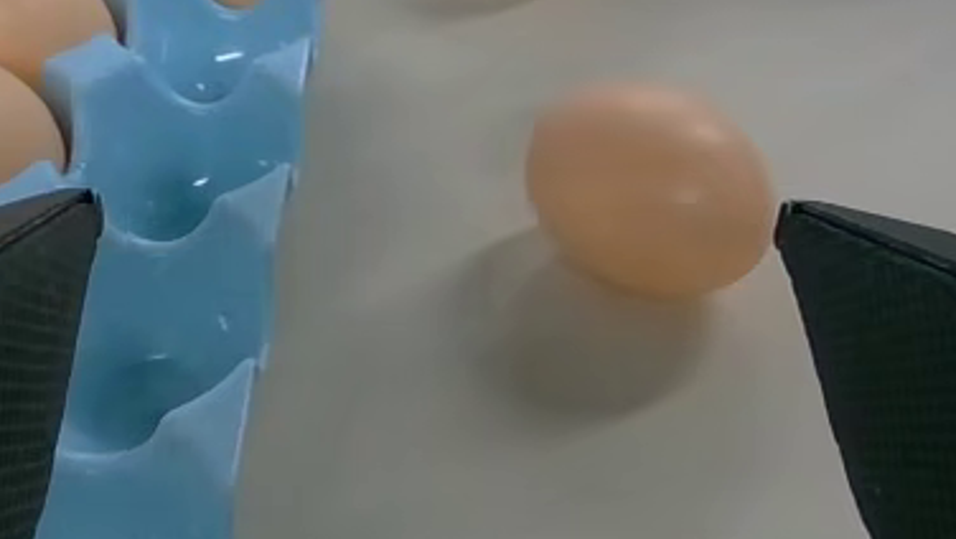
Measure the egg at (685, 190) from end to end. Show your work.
True span: about 4.0 cm
Opposite edges: (527, 190), (771, 190)
Apparent span = 771 - 527 = 244 px
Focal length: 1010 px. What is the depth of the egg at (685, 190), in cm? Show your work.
Distance from the camera = focal length * true span / apparent span = 1010 * 4.0 / 244 = 16.6 cm
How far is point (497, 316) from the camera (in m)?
0.18
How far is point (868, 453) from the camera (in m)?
0.09
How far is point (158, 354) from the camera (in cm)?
16.9
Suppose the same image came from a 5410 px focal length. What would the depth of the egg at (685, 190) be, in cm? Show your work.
Distance from the camera = focal length * true span / apparent span = 5410 * 4.0 / 244 = 88.7 cm
